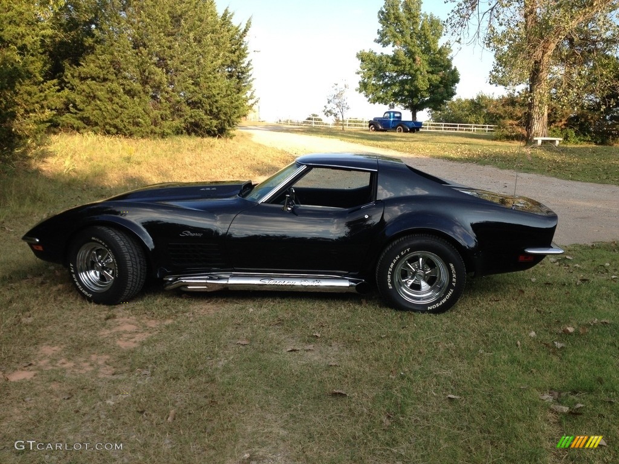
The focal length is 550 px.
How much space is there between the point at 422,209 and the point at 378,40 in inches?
2265

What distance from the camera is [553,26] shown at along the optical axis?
1120 centimetres

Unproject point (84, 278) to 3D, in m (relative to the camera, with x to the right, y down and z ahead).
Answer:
(-1.97, 0.40, 4.79)

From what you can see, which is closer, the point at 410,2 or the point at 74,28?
the point at 74,28

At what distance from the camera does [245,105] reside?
81.2 ft

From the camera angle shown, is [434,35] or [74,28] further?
[434,35]

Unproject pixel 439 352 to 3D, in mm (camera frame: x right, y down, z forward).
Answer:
(930, 865, 3926)

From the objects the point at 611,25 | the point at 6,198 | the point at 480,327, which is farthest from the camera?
the point at 611,25

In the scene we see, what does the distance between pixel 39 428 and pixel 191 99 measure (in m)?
19.4

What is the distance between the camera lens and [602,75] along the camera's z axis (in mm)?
13617

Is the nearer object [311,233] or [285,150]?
[311,233]

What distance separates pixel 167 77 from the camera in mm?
18969

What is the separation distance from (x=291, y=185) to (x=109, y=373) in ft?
7.10

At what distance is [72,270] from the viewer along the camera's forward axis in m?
4.80

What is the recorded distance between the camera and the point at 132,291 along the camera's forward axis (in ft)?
15.5

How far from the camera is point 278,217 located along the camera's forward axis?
4.68 meters

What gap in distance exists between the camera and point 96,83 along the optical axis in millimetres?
16875

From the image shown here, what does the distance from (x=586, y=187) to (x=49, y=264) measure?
12.6 metres

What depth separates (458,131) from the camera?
53125 millimetres

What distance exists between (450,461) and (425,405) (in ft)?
1.68

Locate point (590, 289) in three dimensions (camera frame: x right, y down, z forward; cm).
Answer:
(276, 56, 538)

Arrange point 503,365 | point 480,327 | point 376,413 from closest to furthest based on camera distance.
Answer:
point 376,413
point 503,365
point 480,327

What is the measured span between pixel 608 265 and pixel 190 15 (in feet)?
60.3
